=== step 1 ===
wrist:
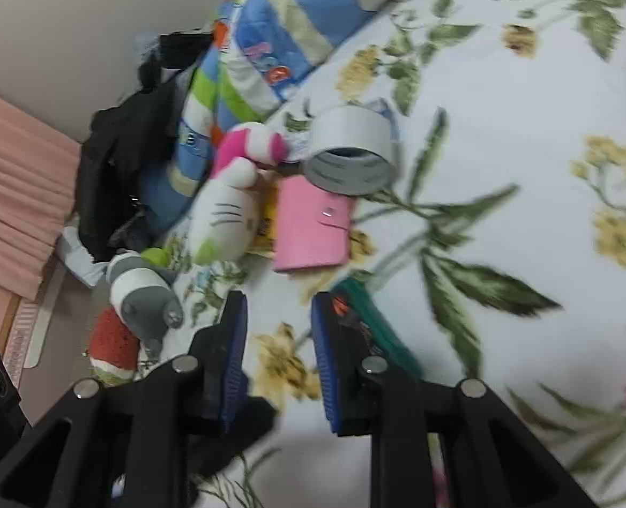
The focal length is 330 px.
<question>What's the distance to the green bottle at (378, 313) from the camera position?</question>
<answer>Somewhere near 23.8 cm.</answer>
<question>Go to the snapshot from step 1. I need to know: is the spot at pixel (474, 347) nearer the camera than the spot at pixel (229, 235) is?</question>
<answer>Yes.</answer>
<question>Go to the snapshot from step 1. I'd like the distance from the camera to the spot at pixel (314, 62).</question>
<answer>The camera is 48.4 cm from the spot at pixel (314, 62).</answer>
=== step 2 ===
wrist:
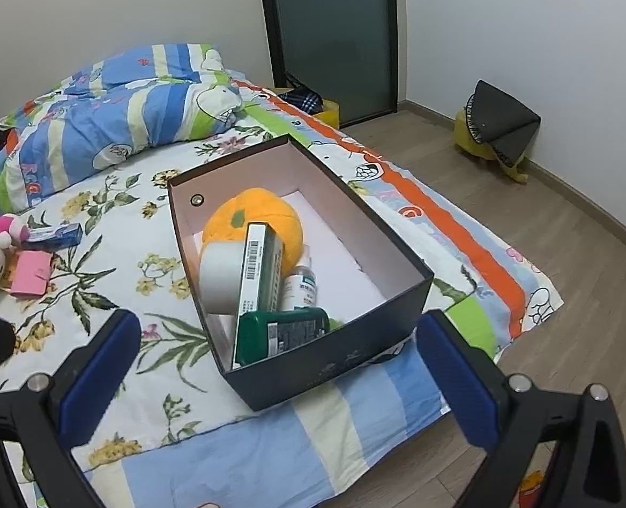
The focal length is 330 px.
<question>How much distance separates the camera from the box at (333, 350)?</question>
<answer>Approximately 28.5 cm.</answer>
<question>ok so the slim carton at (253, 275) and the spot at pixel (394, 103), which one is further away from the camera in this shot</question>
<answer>The spot at pixel (394, 103) is the more distant one.</answer>
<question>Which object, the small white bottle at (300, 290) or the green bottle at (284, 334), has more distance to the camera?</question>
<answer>The small white bottle is more distant.</answer>
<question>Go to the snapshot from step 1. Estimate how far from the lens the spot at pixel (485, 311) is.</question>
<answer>The spot at pixel (485, 311) sits about 18.0 cm away.</answer>
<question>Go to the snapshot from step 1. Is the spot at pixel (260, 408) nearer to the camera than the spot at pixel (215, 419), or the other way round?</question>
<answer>That would be the spot at pixel (215, 419).</answer>
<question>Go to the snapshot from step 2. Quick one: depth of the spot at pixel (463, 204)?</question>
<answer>Roughly 134.7 cm.</answer>
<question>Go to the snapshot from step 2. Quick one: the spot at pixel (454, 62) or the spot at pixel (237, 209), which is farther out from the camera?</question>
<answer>The spot at pixel (454, 62), I'd say.</answer>
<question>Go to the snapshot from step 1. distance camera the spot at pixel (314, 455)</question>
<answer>Estimated at 22.7 cm.</answer>
